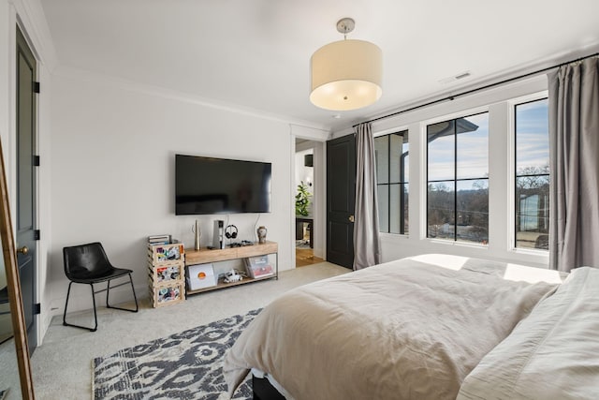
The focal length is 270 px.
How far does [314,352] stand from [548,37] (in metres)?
3.00

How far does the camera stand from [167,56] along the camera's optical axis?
8.41 ft

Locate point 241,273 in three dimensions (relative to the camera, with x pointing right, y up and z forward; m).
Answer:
(-0.82, -1.04, 3.88)

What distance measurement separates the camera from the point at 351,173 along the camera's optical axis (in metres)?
4.52

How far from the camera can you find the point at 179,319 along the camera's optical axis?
8.66 feet

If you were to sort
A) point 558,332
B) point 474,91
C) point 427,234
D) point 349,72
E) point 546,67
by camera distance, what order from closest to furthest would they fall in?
point 558,332 → point 349,72 → point 546,67 → point 474,91 → point 427,234

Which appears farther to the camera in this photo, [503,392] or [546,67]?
[546,67]

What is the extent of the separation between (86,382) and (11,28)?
2.25 meters

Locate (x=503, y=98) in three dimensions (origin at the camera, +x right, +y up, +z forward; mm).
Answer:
(2189, 1087, 2928)

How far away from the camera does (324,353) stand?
3.36 feet

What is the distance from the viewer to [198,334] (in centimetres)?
235

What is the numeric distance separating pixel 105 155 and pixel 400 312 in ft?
10.8

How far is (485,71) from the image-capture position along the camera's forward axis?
2822mm

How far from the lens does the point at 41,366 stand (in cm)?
190

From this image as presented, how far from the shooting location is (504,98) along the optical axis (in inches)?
115

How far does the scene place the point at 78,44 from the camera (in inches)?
93.5

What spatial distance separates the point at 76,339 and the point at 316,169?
415cm

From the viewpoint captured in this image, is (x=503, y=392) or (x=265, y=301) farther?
(x=265, y=301)

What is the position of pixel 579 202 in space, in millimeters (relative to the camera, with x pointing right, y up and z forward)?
(2443, -24, 2373)

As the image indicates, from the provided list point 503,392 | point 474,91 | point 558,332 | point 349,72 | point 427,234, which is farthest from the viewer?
point 427,234

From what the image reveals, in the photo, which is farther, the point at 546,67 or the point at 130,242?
the point at 130,242

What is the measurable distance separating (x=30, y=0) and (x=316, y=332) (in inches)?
106

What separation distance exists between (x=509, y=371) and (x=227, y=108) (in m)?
3.88
